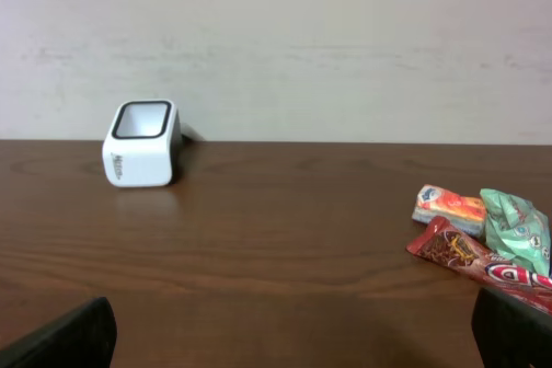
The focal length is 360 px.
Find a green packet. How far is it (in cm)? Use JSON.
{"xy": [517, 233], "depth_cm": 33.7}
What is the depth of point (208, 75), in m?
0.566
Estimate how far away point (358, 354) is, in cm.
27.0
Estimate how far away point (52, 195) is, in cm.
47.3
